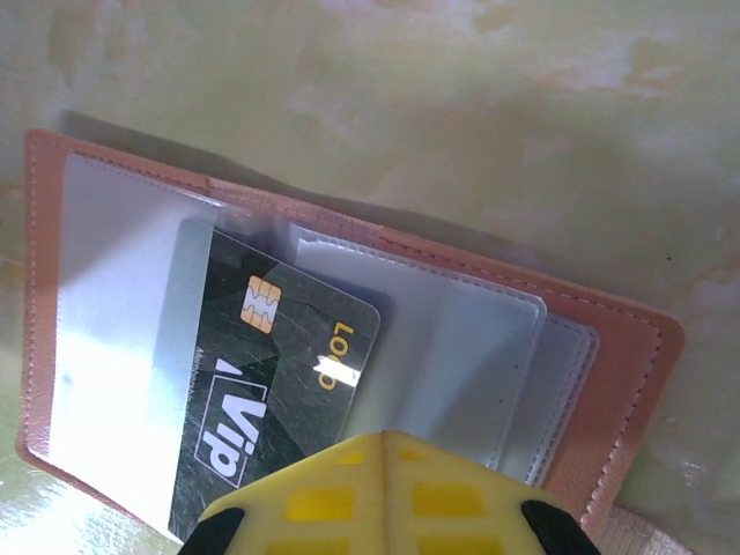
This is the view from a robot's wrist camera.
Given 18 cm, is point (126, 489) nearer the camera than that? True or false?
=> true
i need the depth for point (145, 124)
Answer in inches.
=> 4.6 in
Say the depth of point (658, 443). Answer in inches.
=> 3.4 in
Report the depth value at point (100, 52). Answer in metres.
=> 0.119 m
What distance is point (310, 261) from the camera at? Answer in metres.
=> 0.100 m
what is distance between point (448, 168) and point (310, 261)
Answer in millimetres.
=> 36 mm
